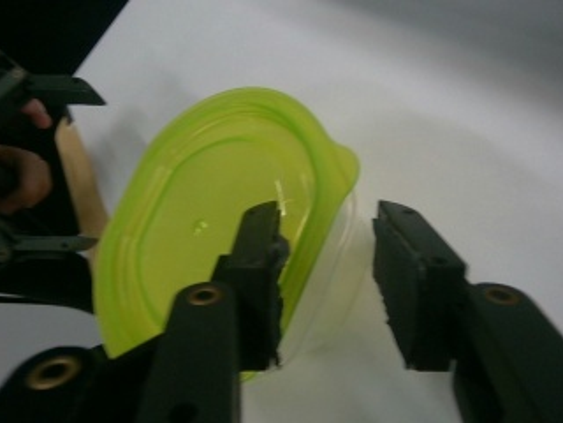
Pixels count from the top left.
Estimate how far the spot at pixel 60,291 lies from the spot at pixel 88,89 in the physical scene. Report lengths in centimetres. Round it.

15 cm

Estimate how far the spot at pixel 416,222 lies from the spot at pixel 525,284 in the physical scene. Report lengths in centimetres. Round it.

6 cm

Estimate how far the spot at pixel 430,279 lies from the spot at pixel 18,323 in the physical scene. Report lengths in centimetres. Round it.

35 cm

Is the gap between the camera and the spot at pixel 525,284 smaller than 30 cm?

Yes

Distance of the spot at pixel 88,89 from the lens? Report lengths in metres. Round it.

0.25 m

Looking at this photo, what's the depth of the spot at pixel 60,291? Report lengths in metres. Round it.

0.28 m

